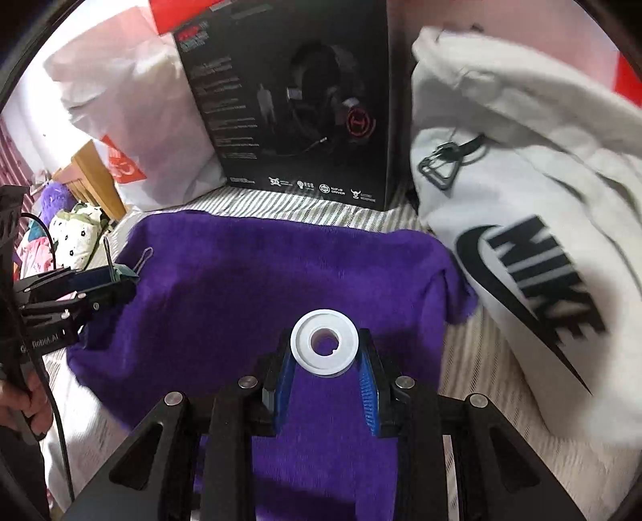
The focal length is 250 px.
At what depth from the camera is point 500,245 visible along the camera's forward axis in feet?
0.412

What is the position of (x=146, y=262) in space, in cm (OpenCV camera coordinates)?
(-21.3, -1.2, 23.6)

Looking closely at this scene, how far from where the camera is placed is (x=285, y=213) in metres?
0.264

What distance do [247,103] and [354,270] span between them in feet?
0.615

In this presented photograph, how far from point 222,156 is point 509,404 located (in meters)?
0.382

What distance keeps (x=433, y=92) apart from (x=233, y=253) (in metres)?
0.216

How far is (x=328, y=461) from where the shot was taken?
0.411 ft

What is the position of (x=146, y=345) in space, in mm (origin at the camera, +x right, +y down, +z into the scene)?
(-173, 70, 183)

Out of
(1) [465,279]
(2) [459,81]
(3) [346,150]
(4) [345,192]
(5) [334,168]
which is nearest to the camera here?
(2) [459,81]

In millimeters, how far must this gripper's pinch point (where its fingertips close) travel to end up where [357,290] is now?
71

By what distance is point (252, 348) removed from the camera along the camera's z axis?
6.94 inches

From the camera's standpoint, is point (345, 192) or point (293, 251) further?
point (345, 192)

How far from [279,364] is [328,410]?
8.3 centimetres

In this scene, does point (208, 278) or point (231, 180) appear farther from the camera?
point (231, 180)

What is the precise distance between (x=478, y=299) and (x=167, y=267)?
1.017ft

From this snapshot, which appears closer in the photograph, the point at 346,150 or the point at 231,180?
the point at 346,150

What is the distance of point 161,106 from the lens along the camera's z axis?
177mm

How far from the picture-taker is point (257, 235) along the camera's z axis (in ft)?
0.687

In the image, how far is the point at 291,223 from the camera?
0.199 meters

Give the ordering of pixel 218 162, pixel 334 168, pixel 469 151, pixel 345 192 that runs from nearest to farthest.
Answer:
pixel 469 151 < pixel 334 168 < pixel 345 192 < pixel 218 162

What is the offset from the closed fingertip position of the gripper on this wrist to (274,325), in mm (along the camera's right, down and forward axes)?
(-41, 4, 56)

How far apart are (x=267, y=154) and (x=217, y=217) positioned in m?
0.086

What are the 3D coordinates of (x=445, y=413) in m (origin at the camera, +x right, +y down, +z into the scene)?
(0.038, 0.044, 0.062)

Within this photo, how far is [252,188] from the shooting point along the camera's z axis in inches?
11.62

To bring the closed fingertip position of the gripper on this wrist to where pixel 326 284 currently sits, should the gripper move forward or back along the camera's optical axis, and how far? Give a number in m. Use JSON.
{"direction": "forward", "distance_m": 0.069}

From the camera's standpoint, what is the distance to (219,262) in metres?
0.226

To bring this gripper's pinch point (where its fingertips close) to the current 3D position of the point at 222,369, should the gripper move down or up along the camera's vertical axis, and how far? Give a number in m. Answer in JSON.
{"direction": "down", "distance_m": 0.038}
